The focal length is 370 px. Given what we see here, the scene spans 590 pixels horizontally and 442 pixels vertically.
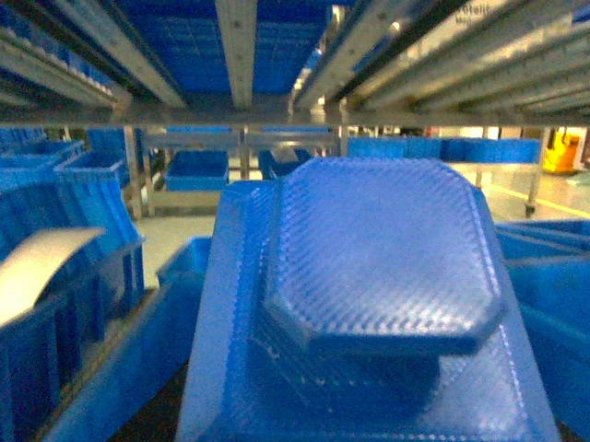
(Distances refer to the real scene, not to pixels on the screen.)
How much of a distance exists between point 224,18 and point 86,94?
0.432 metres

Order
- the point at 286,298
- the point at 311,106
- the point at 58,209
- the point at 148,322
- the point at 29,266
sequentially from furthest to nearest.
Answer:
the point at 311,106 > the point at 58,209 > the point at 29,266 > the point at 148,322 > the point at 286,298

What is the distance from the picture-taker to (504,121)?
3.298 feet

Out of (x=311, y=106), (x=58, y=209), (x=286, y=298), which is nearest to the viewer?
(x=286, y=298)

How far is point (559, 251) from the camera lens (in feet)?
2.578

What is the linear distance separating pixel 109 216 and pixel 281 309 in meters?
0.868

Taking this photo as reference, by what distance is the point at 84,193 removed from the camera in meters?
0.749

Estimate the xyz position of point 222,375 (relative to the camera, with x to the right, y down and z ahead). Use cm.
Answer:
(-1.7, 3.0, 7.7)

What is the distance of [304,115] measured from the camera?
0.919m

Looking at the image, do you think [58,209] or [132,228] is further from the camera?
[132,228]

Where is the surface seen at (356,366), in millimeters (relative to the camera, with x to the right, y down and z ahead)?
(11, 30, 81)

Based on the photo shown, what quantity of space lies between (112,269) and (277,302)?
32.37 inches

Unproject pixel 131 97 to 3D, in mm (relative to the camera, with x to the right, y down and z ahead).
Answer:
(-361, -279, 779)

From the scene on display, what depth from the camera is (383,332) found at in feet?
0.228

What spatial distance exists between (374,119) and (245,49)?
525 mm

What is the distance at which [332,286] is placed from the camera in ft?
0.247

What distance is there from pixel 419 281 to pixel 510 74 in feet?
2.216

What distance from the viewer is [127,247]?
0.856 metres

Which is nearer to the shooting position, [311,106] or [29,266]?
[29,266]

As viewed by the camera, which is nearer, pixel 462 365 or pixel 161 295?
pixel 462 365

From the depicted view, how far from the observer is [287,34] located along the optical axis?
20.25 inches

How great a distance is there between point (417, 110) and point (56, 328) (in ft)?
3.016

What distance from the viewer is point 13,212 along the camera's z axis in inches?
22.47
